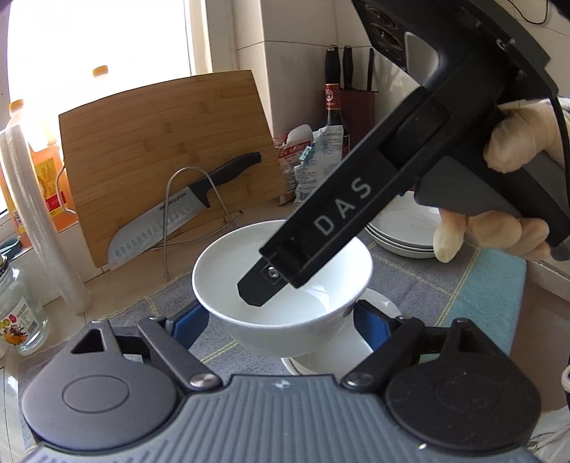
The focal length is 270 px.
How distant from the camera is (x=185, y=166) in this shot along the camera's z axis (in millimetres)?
383

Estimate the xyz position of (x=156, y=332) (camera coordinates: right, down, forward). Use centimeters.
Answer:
(-4.7, 3.5, 8.7)

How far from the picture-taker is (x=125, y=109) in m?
0.32

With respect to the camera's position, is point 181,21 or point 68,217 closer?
point 68,217

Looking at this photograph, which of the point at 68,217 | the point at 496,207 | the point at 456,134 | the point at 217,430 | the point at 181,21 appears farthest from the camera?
the point at 181,21

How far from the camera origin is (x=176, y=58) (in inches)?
19.58

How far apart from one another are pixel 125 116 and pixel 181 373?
0.41 meters

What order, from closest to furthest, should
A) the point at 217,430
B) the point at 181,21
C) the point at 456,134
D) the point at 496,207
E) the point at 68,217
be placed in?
the point at 217,430, the point at 456,134, the point at 496,207, the point at 68,217, the point at 181,21

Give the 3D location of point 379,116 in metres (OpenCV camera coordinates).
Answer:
(0.249, -0.316, 0.596)

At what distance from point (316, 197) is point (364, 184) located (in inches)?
0.57

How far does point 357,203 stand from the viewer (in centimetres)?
7.4

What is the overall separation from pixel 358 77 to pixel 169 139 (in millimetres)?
489

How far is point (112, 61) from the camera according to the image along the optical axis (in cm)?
40.1

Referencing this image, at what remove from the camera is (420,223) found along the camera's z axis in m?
0.42

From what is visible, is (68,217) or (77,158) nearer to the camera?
(77,158)

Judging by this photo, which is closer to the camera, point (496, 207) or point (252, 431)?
point (252, 431)

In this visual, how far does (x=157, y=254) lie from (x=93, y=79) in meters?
0.35

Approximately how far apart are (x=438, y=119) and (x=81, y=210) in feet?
1.37

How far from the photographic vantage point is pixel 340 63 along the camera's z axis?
554 mm

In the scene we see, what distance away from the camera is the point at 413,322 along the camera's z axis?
0.09 meters

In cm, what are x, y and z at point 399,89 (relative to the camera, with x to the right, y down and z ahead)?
(28.0, -36.1, 51.8)

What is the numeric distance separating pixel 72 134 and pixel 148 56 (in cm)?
32.4

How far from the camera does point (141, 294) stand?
1.153ft
